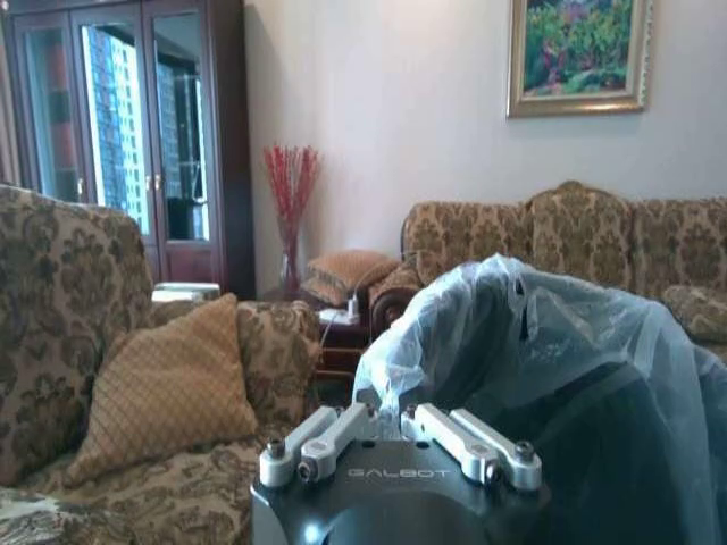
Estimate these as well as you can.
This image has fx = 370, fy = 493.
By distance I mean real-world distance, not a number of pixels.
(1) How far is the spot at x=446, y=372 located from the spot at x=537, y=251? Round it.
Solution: 2.2 m
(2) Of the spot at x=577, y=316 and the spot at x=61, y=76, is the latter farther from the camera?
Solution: yep
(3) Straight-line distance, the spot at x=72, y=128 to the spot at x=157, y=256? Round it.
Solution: 0.9 m
